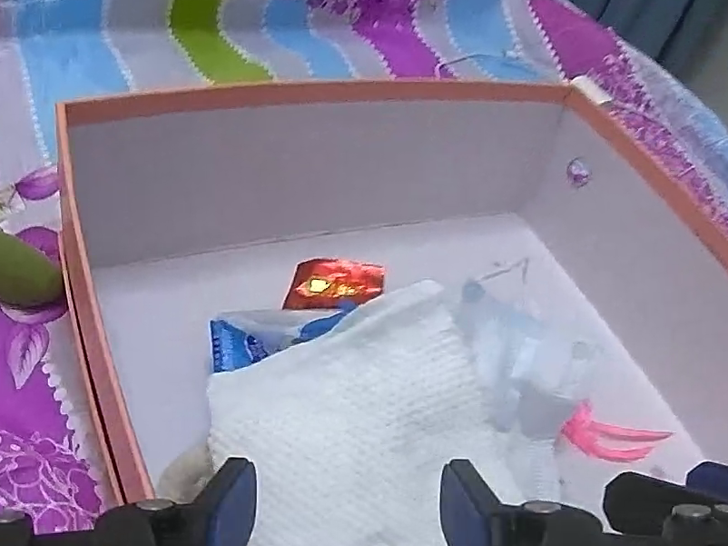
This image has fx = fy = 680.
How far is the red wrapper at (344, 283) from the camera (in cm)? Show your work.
True size ≈ 5.4 cm
Edge pixels: (292, 283), (383, 283)
Apparent size = 383 − 292 = 91 px
Depth = focal length × true size / apparent size = 680 × 5.4 / 91 = 40.4 cm
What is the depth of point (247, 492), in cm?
12.7
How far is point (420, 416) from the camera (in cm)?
27.6
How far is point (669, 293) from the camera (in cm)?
40.0
